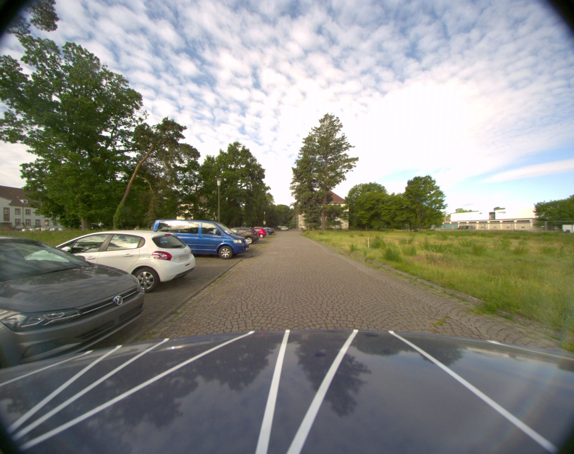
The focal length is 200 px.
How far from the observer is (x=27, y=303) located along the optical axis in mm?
2281

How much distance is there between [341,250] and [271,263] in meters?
6.64

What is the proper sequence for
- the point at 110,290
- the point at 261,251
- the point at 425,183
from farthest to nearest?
the point at 425,183, the point at 261,251, the point at 110,290

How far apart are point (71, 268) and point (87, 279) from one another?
0.60 m

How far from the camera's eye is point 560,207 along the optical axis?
77926mm

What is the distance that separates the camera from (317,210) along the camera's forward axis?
50.7 metres

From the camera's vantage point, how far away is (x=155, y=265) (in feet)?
15.7

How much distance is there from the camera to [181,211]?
142ft

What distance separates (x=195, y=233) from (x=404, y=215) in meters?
41.1

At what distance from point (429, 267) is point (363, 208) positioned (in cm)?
5304

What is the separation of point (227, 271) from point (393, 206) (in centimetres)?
4988

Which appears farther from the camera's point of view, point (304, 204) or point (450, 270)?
point (304, 204)

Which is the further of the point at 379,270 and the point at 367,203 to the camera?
the point at 367,203

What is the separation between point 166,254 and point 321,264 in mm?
6109

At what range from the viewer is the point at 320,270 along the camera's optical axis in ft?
25.5

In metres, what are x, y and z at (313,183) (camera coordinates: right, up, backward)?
(6.34, 11.35, -50.00)

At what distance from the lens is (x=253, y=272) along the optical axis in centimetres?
761

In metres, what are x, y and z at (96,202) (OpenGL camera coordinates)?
(-29.59, 4.19, -31.11)

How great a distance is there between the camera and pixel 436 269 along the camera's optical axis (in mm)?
7152

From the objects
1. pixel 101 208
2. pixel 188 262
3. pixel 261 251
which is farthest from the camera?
pixel 101 208

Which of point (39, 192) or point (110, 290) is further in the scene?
point (39, 192)

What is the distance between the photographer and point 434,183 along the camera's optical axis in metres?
39.0

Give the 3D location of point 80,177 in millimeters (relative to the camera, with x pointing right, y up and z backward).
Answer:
(-28810, 7183, -27908)
